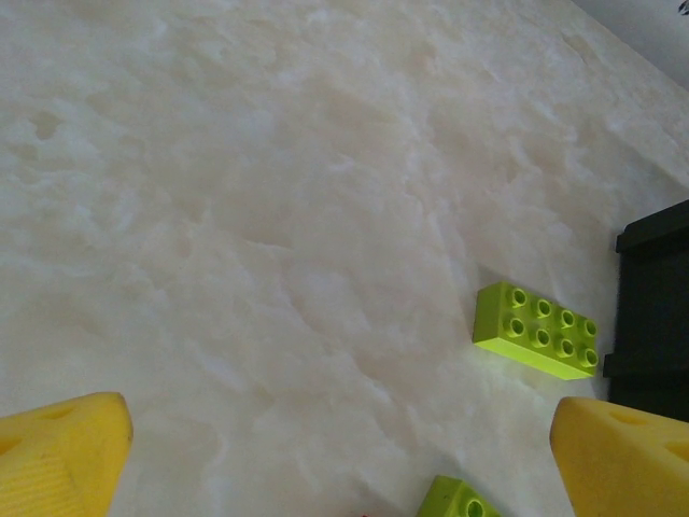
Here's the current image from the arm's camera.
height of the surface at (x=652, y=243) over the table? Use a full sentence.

Measured up from the table, the surface at (x=652, y=243) is at 2.4 centimeters.

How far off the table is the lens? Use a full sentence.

The lens's height over the table is 18.1 centimeters.

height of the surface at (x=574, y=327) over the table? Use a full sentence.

Measured up from the table, the surface at (x=574, y=327) is at 2.0 centimeters.

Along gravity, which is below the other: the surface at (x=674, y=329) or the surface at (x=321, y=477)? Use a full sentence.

The one that's lower is the surface at (x=321, y=477).

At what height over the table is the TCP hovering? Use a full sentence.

The tool tip's height over the table is 8.9 centimeters.

